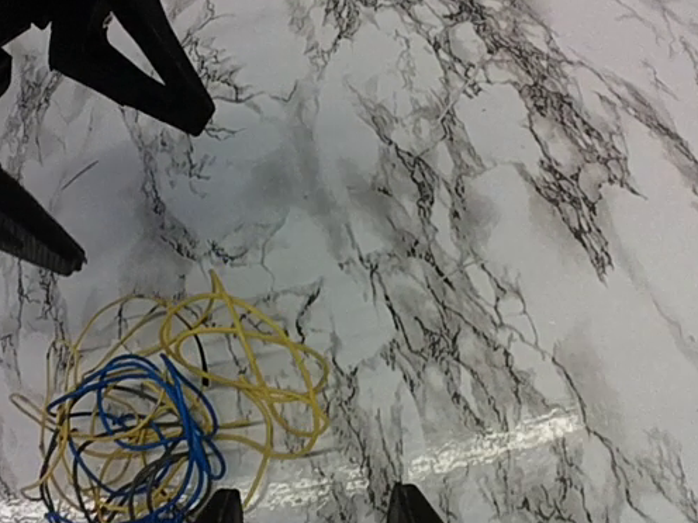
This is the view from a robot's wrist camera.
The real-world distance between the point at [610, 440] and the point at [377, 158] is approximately 6.8 in.
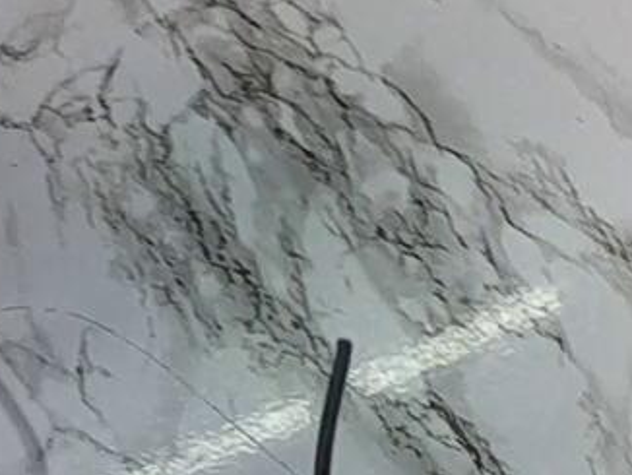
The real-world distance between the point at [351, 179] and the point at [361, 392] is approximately 3.1 in.
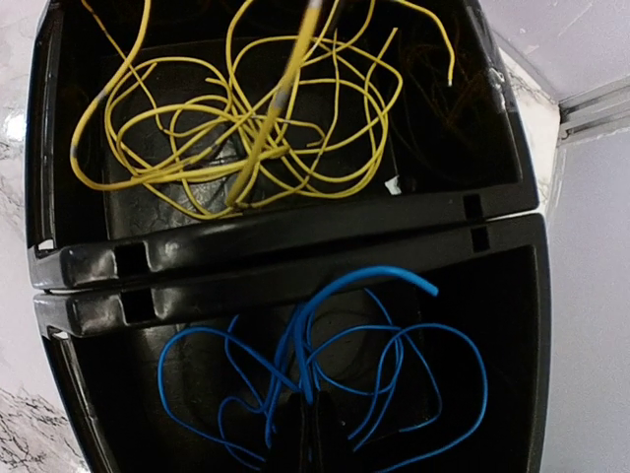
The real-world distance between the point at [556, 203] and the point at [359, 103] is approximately 9.1 in.
